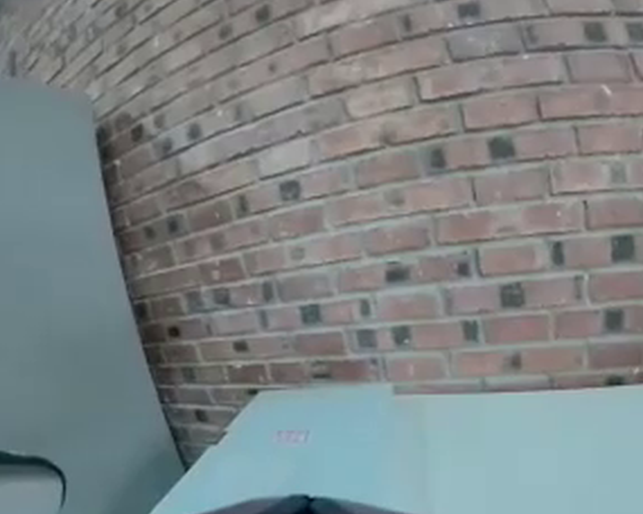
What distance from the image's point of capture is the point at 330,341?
0.625 meters

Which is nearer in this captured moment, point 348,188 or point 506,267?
point 506,267

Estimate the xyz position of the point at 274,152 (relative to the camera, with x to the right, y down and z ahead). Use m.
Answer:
(-0.085, -0.193, 0.626)

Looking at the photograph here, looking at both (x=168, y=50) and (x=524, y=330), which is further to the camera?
(x=168, y=50)

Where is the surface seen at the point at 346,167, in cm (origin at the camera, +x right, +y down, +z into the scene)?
(4.2, -15.2, 58.7)

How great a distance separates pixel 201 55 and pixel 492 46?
1.751 ft

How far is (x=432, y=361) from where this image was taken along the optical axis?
565mm

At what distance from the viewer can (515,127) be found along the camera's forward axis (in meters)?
0.495

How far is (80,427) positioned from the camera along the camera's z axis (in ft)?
1.658

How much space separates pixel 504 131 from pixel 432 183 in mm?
140

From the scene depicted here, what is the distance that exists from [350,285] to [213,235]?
0.301 metres

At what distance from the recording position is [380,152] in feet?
1.866

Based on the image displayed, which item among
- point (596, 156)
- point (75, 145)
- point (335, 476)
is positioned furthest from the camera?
point (75, 145)

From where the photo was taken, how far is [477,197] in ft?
1.715

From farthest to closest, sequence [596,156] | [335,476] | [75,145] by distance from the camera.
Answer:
[75,145] > [596,156] > [335,476]

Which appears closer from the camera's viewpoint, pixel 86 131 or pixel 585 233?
pixel 585 233

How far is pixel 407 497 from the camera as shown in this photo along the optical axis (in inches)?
13.53

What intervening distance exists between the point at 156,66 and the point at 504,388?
0.956 m

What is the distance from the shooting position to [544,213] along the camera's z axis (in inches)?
19.29

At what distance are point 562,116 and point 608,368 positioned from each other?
0.414 meters

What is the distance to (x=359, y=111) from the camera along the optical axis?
1.869ft

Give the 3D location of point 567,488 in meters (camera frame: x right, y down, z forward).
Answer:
(0.294, 0.252, 0.288)

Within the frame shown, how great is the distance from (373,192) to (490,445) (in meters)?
0.430
